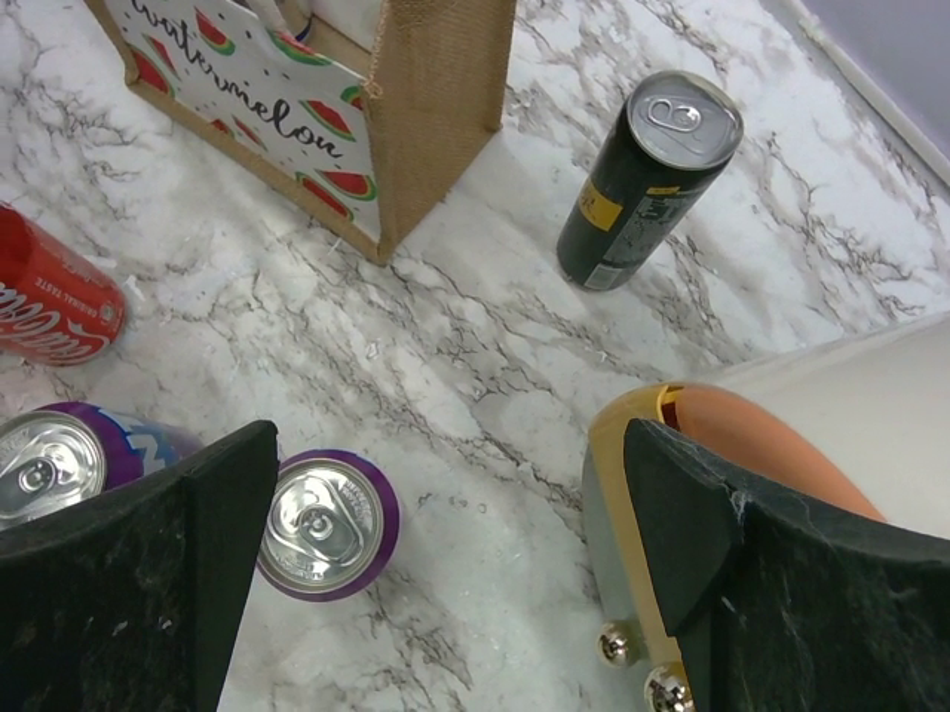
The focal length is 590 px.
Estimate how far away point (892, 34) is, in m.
0.45
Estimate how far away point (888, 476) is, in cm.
13.9
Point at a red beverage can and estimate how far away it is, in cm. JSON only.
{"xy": [61, 307], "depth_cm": 29.9}
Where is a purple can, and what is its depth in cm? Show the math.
Location: (331, 533)
Edge pixels: (314, 601), (351, 453)
Size in the image = √((351 - 314)² + (601 - 453)²) = 153 px
True size ≈ 6.2 cm
Distance = focal length × true size / size in the image = 590 × 6.2 / 153 = 23.9 cm
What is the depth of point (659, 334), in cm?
39.9
